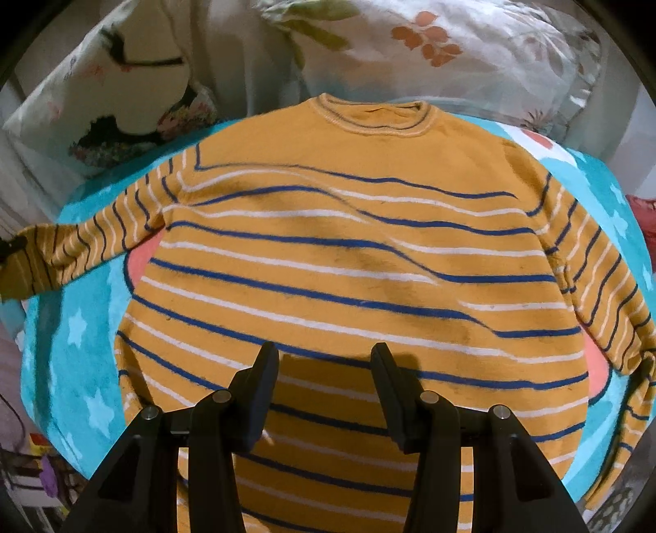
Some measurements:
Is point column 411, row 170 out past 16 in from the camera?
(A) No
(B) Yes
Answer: A
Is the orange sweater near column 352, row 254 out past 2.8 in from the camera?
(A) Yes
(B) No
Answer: A
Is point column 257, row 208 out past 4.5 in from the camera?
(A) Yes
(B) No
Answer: A
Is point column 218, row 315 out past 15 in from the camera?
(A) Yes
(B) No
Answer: B
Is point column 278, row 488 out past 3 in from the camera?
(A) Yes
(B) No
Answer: A
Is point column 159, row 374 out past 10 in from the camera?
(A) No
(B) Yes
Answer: A
